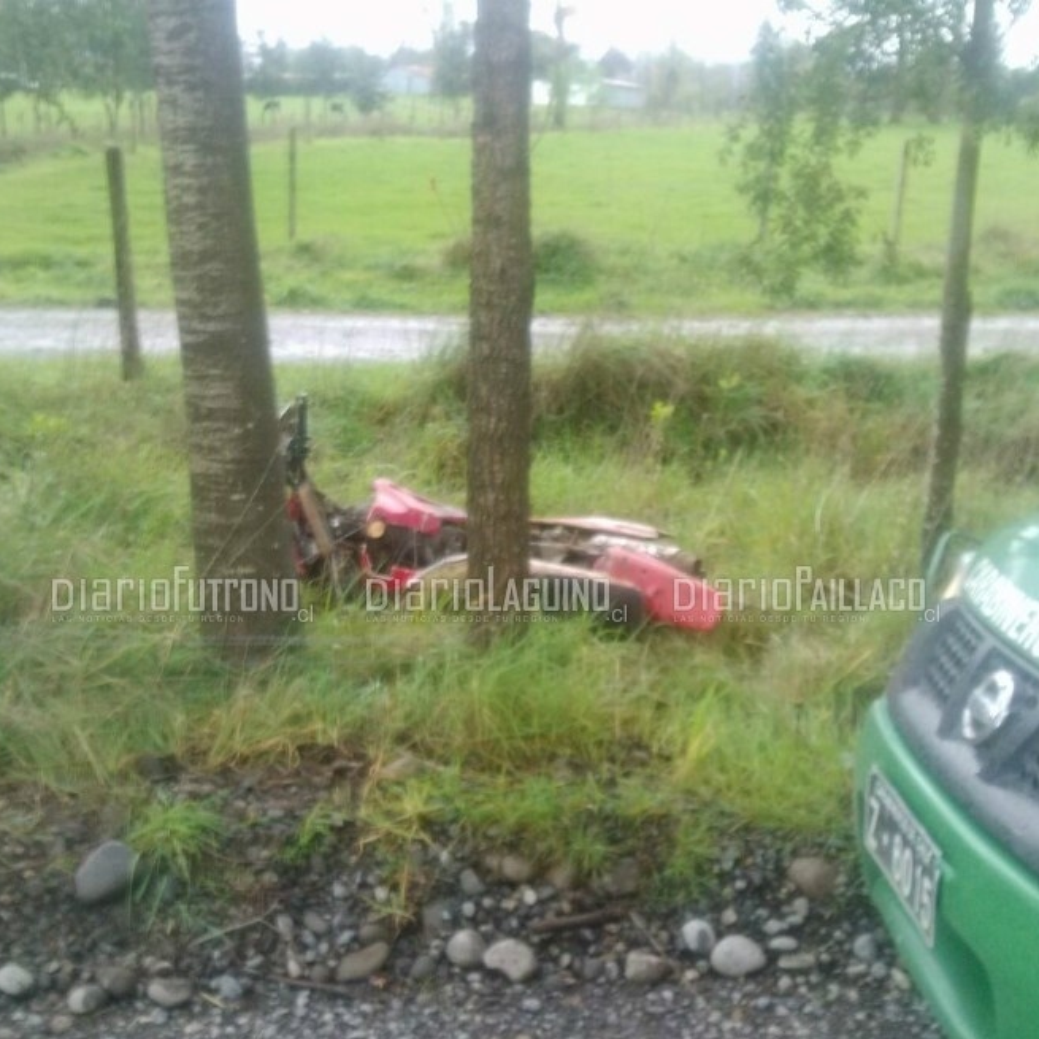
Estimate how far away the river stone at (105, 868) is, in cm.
397.7
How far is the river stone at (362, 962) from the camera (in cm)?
385.2
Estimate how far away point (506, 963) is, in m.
3.85
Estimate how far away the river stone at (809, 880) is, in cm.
403.5
